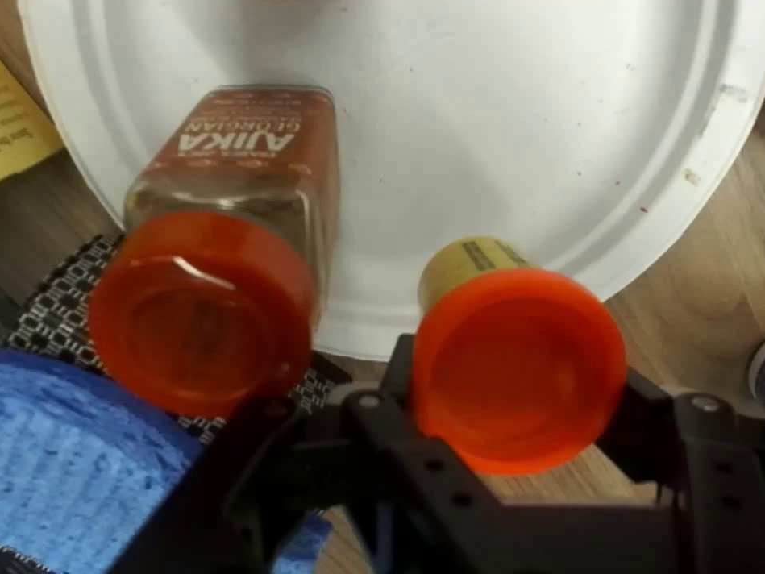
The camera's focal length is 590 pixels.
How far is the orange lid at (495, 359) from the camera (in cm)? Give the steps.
Physical size ≈ 5.1 cm
Endpoints: (422, 320), (609, 422)
Size in the image = sqrt((609 - 422)^2 + (422 - 320)^2) = 213 px
Depth = focal length * physical size / size in the image = 590 * 5.1 / 213 = 14.1 cm
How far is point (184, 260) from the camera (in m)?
0.108
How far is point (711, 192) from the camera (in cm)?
19.1
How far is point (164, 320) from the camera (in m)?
0.115
